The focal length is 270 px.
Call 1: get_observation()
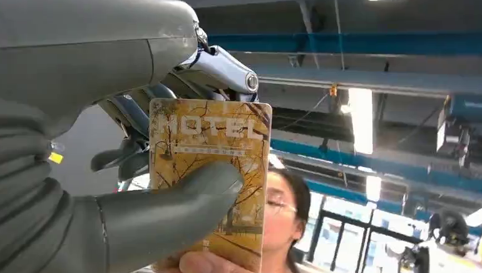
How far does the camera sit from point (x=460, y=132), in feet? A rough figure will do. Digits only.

6

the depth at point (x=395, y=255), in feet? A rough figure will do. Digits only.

5

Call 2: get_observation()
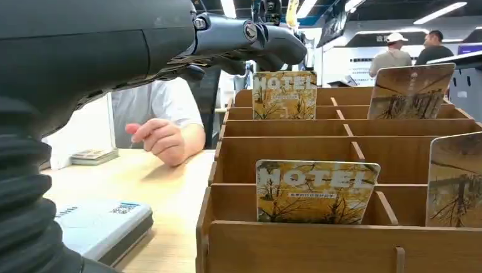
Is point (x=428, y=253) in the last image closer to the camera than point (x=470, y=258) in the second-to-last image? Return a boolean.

true

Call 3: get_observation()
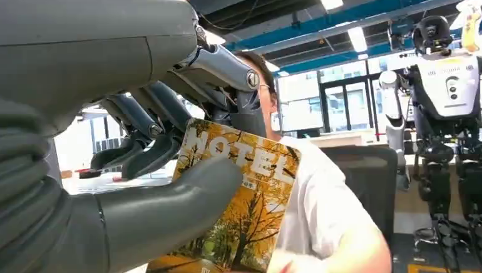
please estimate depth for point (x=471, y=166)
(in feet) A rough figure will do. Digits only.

5

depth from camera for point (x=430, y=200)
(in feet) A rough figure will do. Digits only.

5

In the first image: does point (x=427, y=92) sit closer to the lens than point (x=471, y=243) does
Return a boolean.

false

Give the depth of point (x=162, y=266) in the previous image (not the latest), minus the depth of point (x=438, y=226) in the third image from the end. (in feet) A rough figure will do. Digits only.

-5

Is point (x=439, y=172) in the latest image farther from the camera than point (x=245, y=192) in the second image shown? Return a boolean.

true

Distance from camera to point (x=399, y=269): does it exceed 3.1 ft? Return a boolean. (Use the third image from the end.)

true

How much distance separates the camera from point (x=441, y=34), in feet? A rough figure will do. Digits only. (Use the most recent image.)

5

